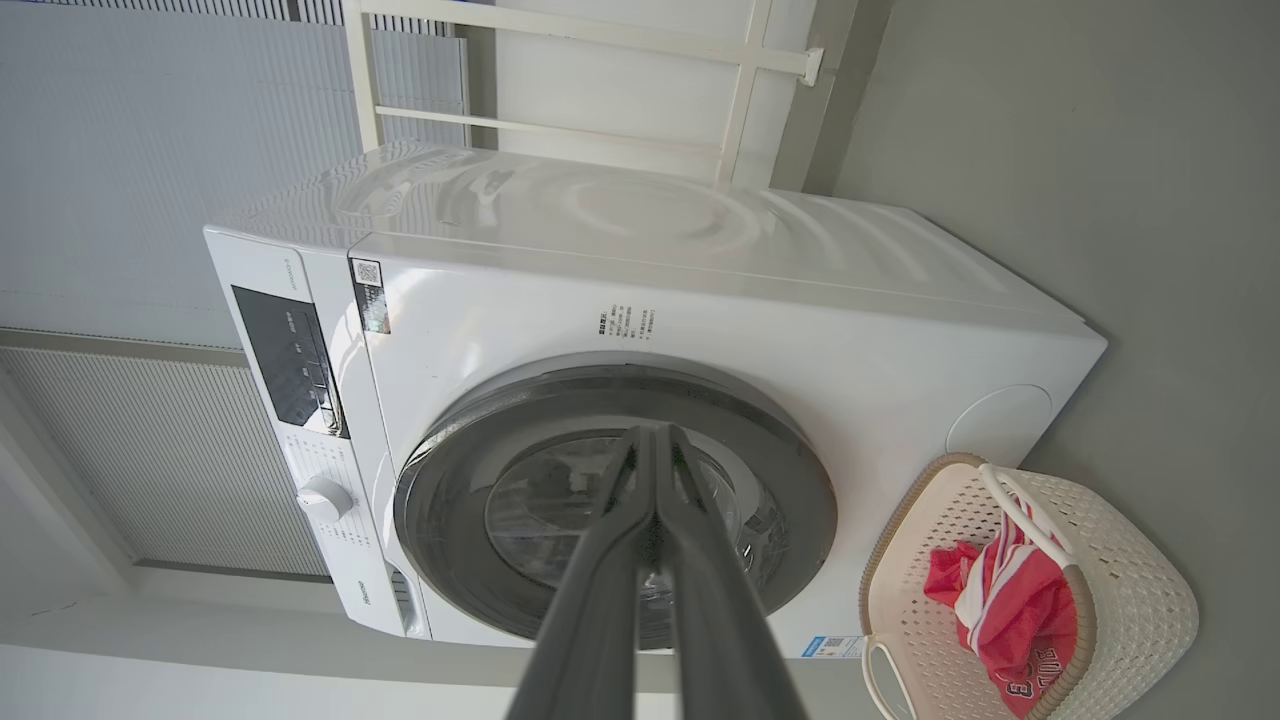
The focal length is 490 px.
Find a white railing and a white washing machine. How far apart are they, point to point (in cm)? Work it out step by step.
White railing: pixel (744, 53), depth ≈ 112.2 cm
White washing machine: pixel (500, 306), depth ≈ 43.3 cm
Difference in the image plane ≈ 80.9 cm
Depth difference = 112.2 − 43.3 = 68.9 cm
Straight-line distance = √(difference in the image plane² + depth difference²) = √(80.9² + 68.9²) = 106.3 cm
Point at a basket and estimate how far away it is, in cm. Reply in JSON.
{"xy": [1135, 601], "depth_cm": 33.6}
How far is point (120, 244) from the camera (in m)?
1.304
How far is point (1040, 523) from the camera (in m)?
0.384
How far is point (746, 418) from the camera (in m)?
0.439
